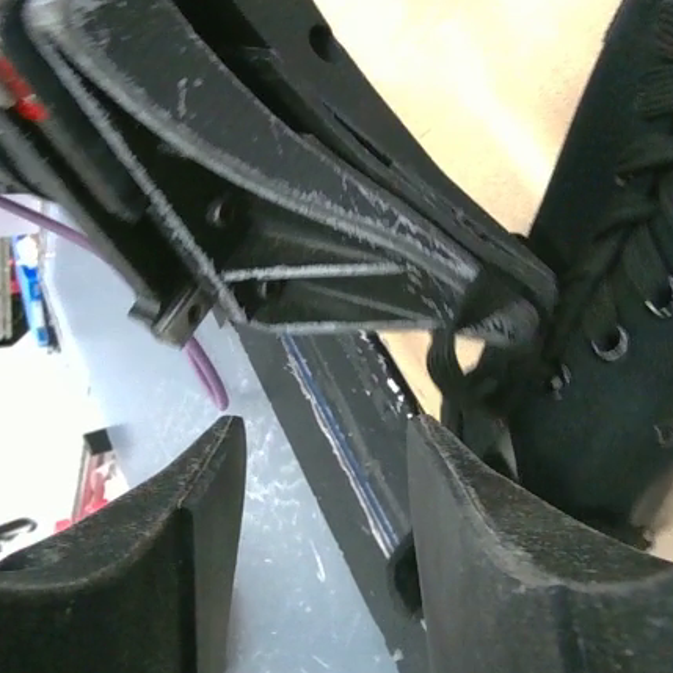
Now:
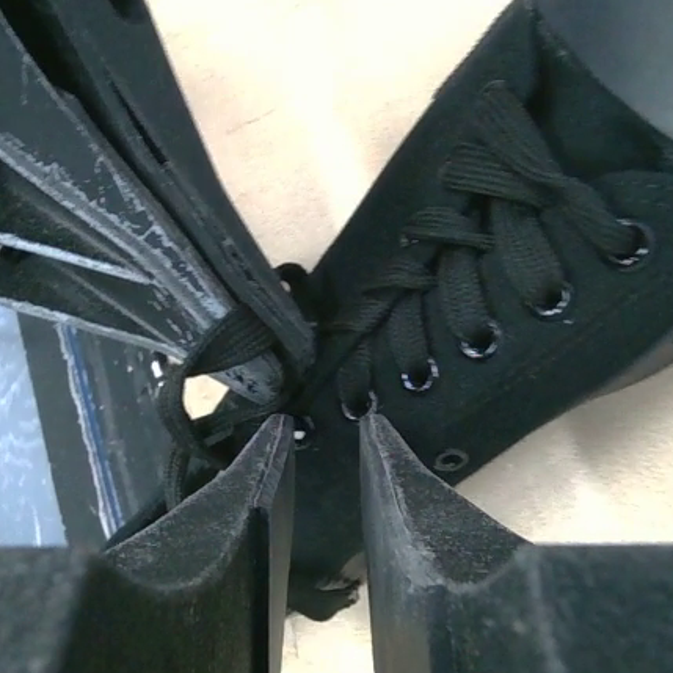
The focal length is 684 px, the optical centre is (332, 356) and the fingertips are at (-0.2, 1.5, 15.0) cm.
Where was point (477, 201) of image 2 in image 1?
out of view
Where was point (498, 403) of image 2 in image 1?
out of view
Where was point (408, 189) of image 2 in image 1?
[608, 133]
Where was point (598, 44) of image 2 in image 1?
out of view
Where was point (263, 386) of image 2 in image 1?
[522, 329]
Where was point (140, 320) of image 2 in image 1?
[396, 309]
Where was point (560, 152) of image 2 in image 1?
out of view
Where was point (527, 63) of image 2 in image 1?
out of view
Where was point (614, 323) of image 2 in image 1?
out of view
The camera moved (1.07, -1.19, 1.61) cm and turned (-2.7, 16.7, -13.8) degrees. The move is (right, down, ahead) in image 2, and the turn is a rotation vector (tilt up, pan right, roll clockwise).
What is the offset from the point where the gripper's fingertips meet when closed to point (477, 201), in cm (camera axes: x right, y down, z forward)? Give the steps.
In image 1: out of view, so can't triangulate
Depth ≈ 14.7 cm
Right of the camera = (x − centre x) × depth ÷ focal length = (477 − 332) × 14.7 ÷ 684 = 3.1 cm
Down from the camera = (y − centre y) × depth ÷ focal length = (201 − 356) × 14.7 ÷ 684 = -3.3 cm
Offset = (right, down, depth) − fingertips = (3.1, -3.3, 14.7) − (-0.2, 1.5, 15.0) = (3.3, -4.8, -0.3) cm
Between the fingers? no
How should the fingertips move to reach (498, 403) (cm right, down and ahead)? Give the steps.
In image 1: out of view, so can't triangulate
Depth ≈ 14.4 cm
Right of the camera = (x − centre x) × depth ÷ focal length = (498 − 332) × 14.4 ÷ 684 = 3.5 cm
Down from the camera = (y − centre y) × depth ÷ focal length = (403 − 356) × 14.4 ÷ 684 = 1.0 cm
Offset = (right, down, depth) − fingertips = (3.5, 1.0, 14.4) − (-0.2, 1.5, 15.0) = (3.7, -0.5, -0.6) cm
Between the fingers? maybe
